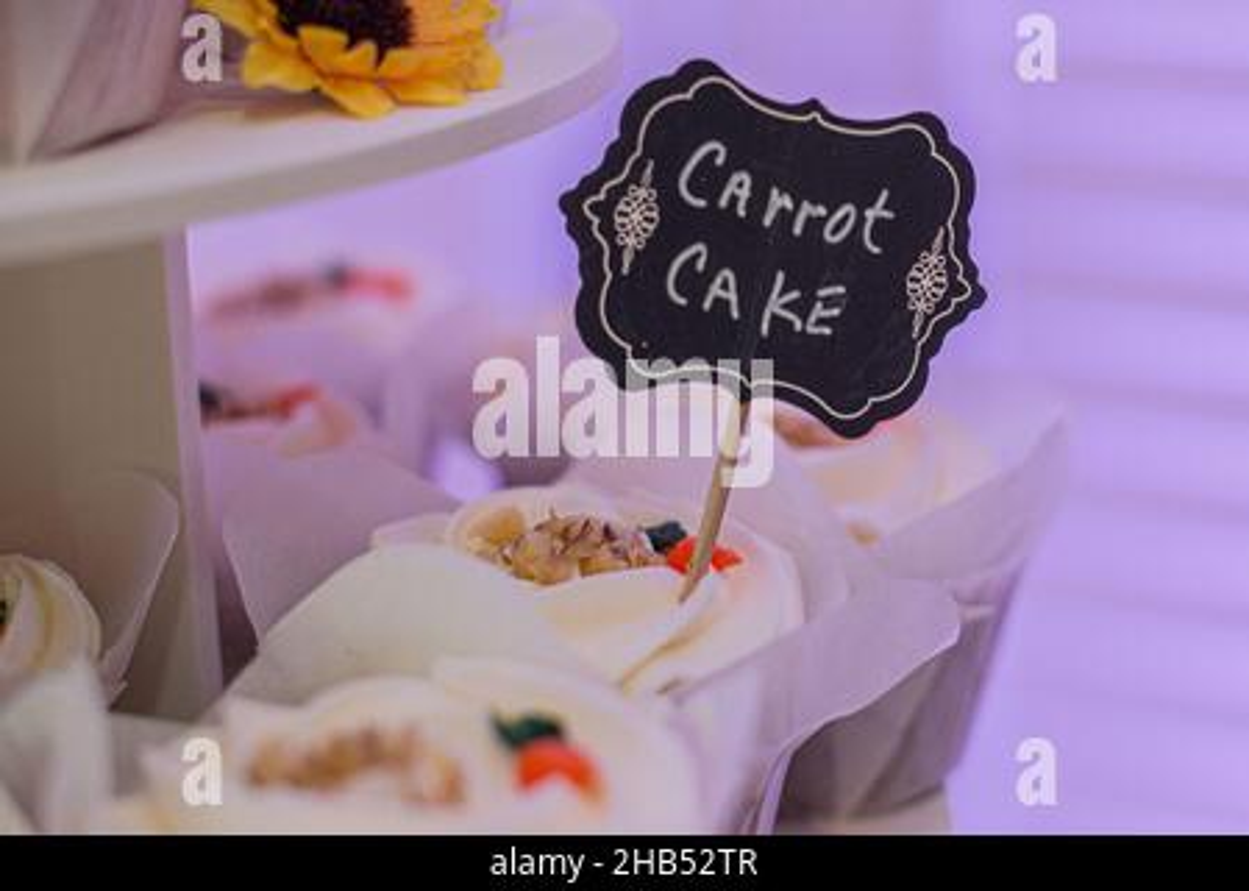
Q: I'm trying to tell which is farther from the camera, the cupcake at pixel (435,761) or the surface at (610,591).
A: The surface at (610,591) is deeper.
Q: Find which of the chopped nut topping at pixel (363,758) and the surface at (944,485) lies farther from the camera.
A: I'd go with the surface at (944,485).
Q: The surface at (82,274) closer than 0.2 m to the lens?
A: Nope.
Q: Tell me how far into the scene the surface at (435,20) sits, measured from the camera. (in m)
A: Roughly 0.417 m from the viewpoint.
